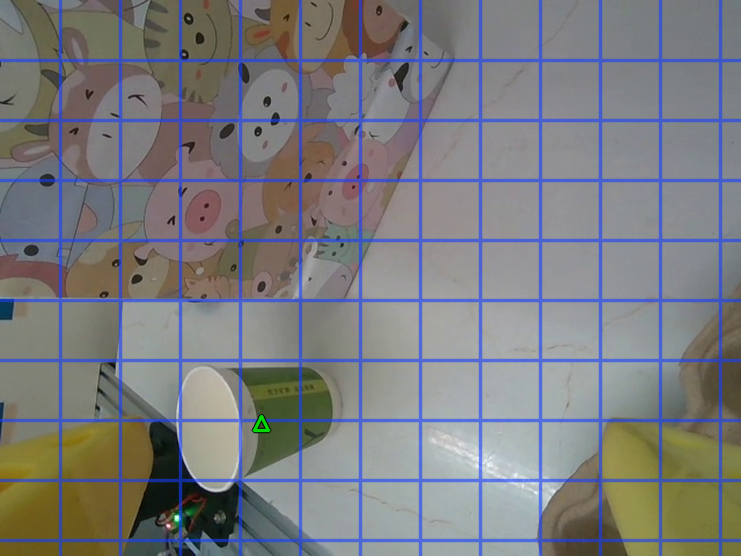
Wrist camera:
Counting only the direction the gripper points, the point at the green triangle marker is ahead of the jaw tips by 16.4 cm.
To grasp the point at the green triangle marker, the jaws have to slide left.
